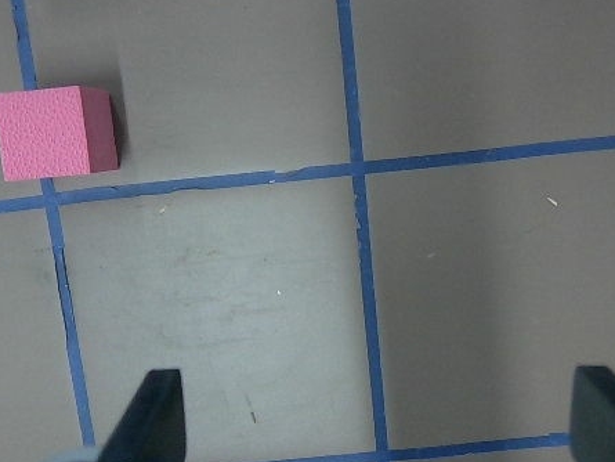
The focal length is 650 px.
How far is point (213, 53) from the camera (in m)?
0.484
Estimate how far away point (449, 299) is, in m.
0.512
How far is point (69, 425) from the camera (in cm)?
53.2
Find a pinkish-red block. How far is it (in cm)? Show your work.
Position in the image: (53, 130)
Opposite edges: (51, 89), (59, 176)
Apparent size = √((59 - 51)² + (176 - 89)²) = 87 px
Physical size ≈ 5.8 cm
Distance from the camera = focal length × physical size / apparent size = 650 × 5.8 / 87 = 43.3 cm
